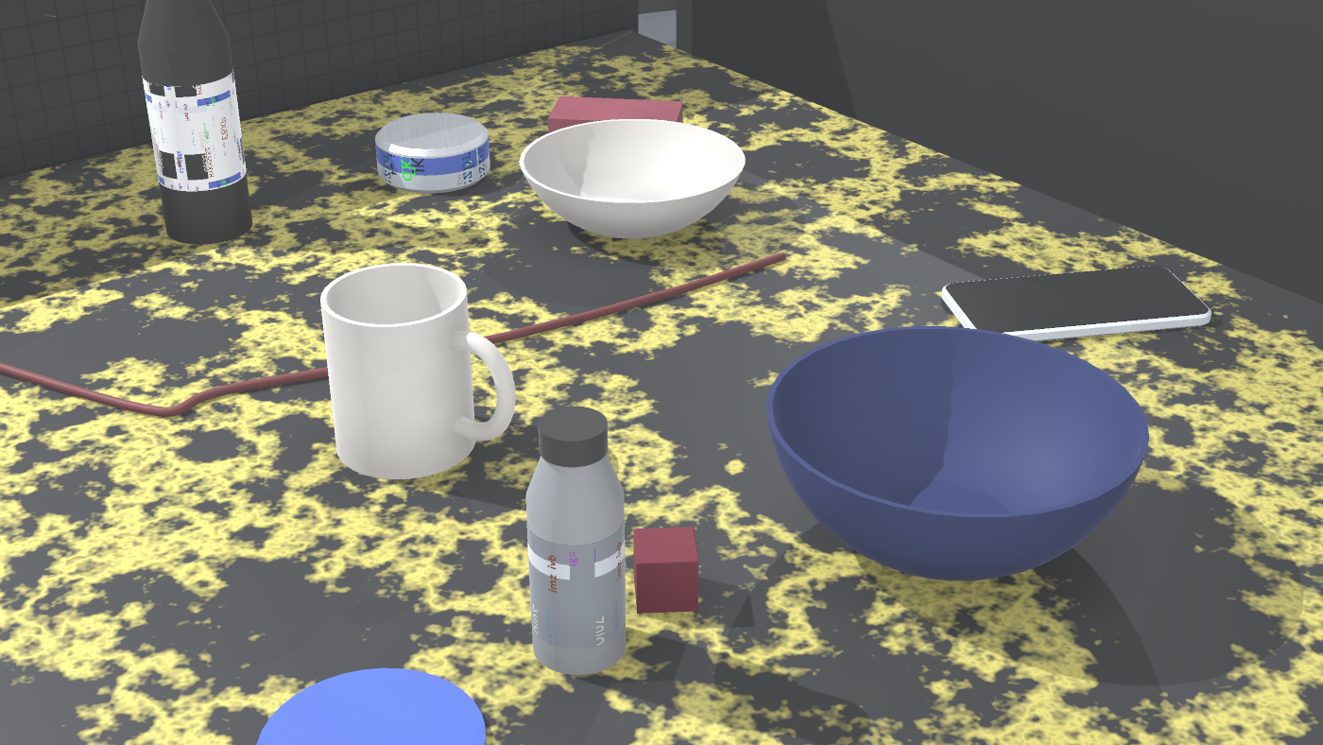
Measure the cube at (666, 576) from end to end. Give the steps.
True size ≈ 4.0 cm
Endpoints: (665, 527), (668, 611)
Size in pixels = sqrt((668 - 665)^2 + (611 - 527)^2) = 84 px
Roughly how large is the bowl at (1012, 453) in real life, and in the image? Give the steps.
True size ≈ 17.8 cm
Endpoints: (777, 453), (1145, 453)
Size in pixels = 1145 - 777 = 368 px
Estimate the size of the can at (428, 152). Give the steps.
True size ≈ 8.4 cm
Endpoints: (376, 156), (489, 149)
Size in pixels = sqrt((489 - 376)^2 + (156 - 149)^2) = 113 px
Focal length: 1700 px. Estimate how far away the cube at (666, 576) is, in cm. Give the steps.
Distance = focal length * true size / size in pixels = 1700 * 4.0 / 84 = 81.0 cm
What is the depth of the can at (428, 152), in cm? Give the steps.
Distance = focal length * true size / size in pixels = 1700 * 8.4 / 113 = 126.4 cm
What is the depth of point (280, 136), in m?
1.368
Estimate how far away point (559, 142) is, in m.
1.250
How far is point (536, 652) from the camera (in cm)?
78.2
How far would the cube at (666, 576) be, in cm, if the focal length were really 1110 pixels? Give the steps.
Distance = focal length * true size / size in pixels = 1110 * 4.0 / 84 = 52.9 cm
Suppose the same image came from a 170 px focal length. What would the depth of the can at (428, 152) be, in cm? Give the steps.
Distance = focal length * true size / size in pixels = 170 * 8.4 / 113 = 12.6 cm
